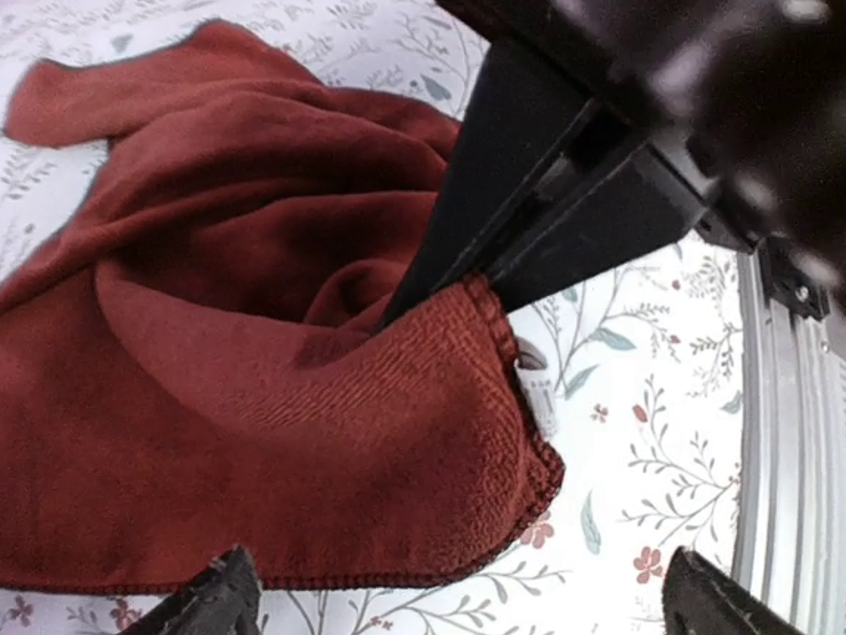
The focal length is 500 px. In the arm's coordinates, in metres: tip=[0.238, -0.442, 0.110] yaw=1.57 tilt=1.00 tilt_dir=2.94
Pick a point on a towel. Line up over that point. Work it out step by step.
Towel: pixel (204, 397)
Going straight down, the gripper lands at: (426, 586)
Gap right in the image ≈ -0.068 m
Gap up in the image ≈ 0.049 m
Image right, in the arm's axes = (cos(yaw), sin(yaw)) = (cos(1.57), sin(1.57)) = (0.001, 1.000)
Image up, in the arm's axes = (-sin(yaw), cos(yaw)) = (-1.000, 0.001)
Move = gap right × image right + gap up × image up = -0.068 × (0.001, 1.000) + 0.049 × (-1.000, 0.001) = (-0.049, -0.068) m
New position = tip + move = (0.238, -0.442) + (-0.049, -0.068) = (0.189, -0.510) m
Length of the move = √((-0.049)² + (-0.068)²) = 0.084 m
Lined up already (within 0.02 m)? 0.084 ≥ 0.02, so no
